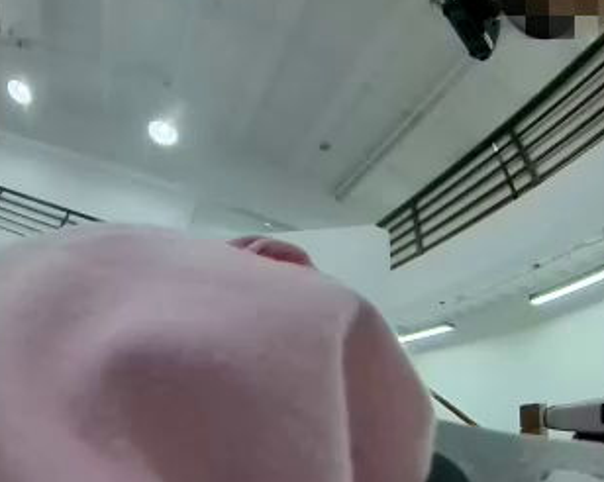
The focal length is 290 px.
pixel column 455, row 351 distance from viewpoint: 3.24 m
camera range to pixel column 118, row 95: 4.09 m
pixel column 402, row 128 vs pixel column 359, row 49 depth delta: 0.91 m
